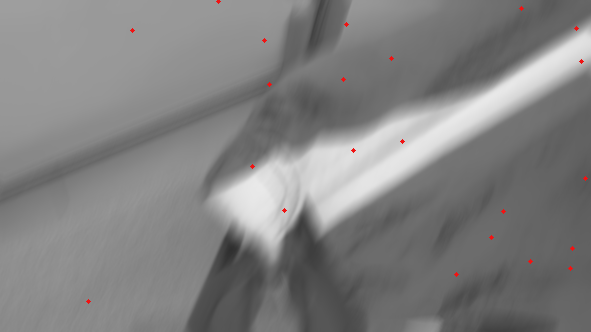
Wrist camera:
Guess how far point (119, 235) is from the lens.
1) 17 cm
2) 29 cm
2
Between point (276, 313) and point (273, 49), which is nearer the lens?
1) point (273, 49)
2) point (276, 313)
2
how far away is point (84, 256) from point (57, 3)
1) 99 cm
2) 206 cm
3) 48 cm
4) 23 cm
4
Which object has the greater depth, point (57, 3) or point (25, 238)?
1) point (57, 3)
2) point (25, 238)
1
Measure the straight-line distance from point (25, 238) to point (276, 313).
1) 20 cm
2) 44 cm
1
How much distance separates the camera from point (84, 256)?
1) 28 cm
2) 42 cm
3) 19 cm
1
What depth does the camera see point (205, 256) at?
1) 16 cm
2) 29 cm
2
